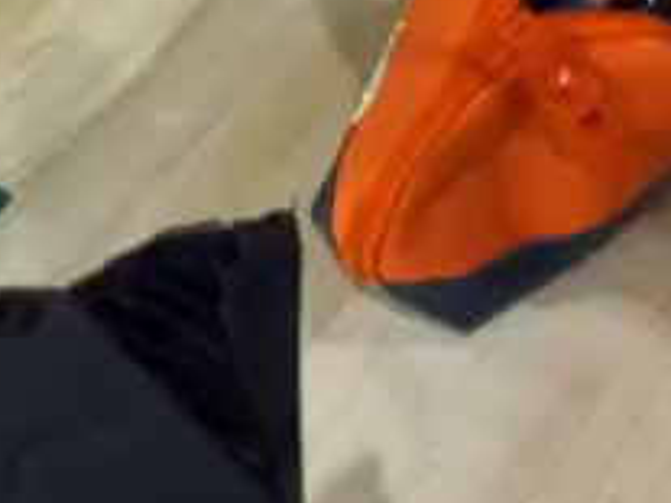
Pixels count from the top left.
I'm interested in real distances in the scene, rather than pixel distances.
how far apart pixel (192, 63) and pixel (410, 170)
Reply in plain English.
Approximately 15.6 cm.

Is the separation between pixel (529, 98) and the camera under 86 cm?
Yes.

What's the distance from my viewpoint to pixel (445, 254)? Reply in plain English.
39.4 cm, roughly.

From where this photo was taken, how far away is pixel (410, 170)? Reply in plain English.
Its depth is about 37.2 cm.

